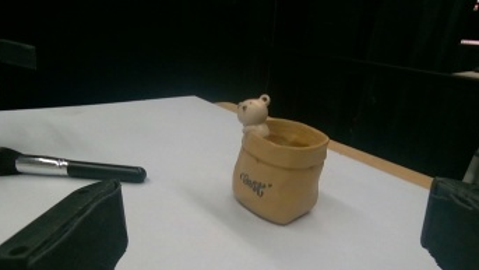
A grasp on the small tan pouch-shaped holder @ 279,164 requires a jaw opening of about 75 millimeters.
Between the bristle tuft @ 2,157 and the small tan pouch-shaped holder @ 279,164, the object deeper in the scene is the bristle tuft.
The real-world distance between the bristle tuft @ 2,157 and the small tan pouch-shaped holder @ 279,164 is approximately 282 millimeters.
